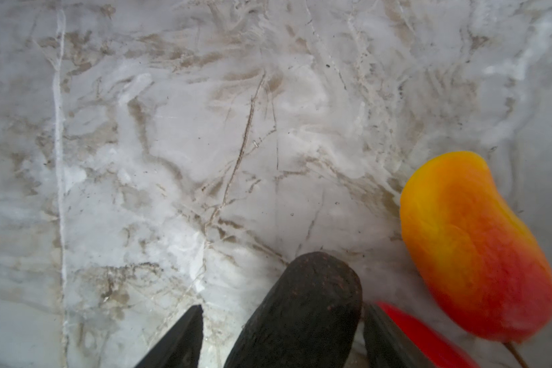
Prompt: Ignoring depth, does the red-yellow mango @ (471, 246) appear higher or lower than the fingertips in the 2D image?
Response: The red-yellow mango @ (471, 246) is higher in the 2D image.

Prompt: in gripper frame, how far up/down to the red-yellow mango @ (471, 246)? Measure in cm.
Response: The gripper's vertical error to the red-yellow mango @ (471, 246), expressed in its own frame, is 2.5 cm up.

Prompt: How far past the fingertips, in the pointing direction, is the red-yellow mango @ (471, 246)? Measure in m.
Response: The forward distance from the fingertips along the gripper's axis to the red-yellow mango @ (471, 246) is 0.010 m.

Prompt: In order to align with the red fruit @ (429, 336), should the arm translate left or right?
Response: Horizontally, the red fruit @ (429, 336) is offset from the gripper to the right.

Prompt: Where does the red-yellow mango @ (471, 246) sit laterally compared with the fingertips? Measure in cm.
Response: For the fingers to line up with the red-yellow mango @ (471, 246), the hand should shift 7.8 cm to the right.

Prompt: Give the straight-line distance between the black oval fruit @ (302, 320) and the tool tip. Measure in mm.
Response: From the end effector fingertips to the black oval fruit @ (302, 320) it is 8 mm.

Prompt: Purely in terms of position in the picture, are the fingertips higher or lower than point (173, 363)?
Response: The fingertips are higher in the picture.

